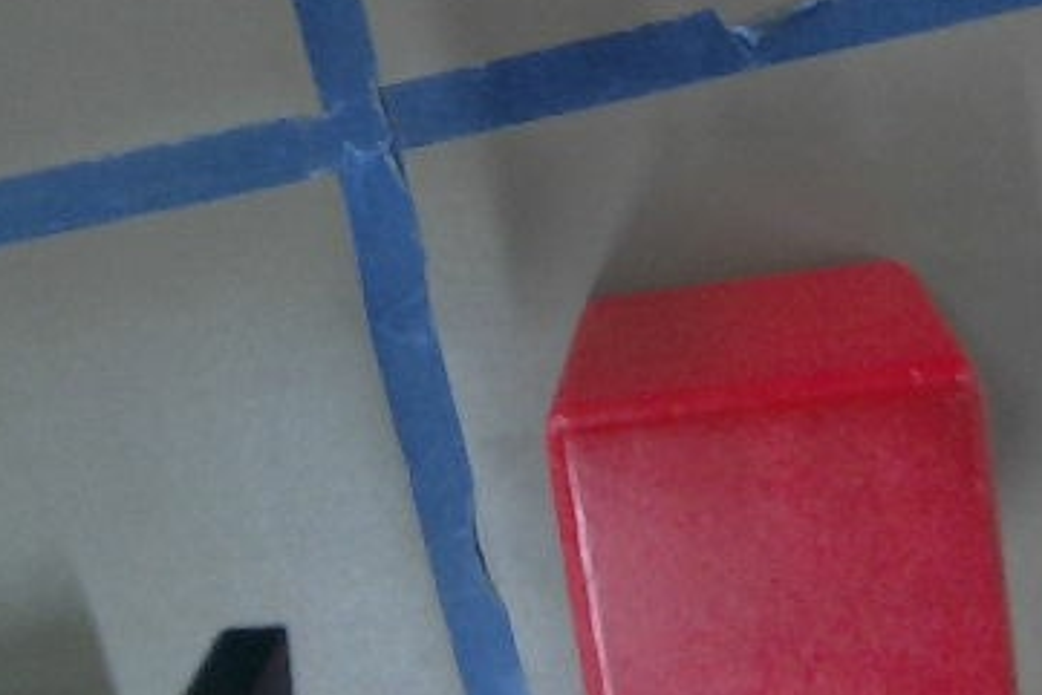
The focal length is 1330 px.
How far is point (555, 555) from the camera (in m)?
0.205
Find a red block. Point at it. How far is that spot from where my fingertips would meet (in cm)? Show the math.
Where the fingertips would meet: at (693, 656), depth ~ 16.0 cm
Red block: at (769, 454), depth ~ 15.0 cm
Forward = object depth - fingertip depth = 15.0 - 16.0 = -1.0 cm
Right of the fingertips ~ 0.8 cm
Down from the fingertips ~ -2.6 cm
Distance = sqrt(forward**2 + right**2 + down**2) = sqrt((-1.0)**2 + 0.8**2 + (-2.6)**2) = 2.9 cm
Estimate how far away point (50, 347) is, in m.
0.205
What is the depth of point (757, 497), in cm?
15.0
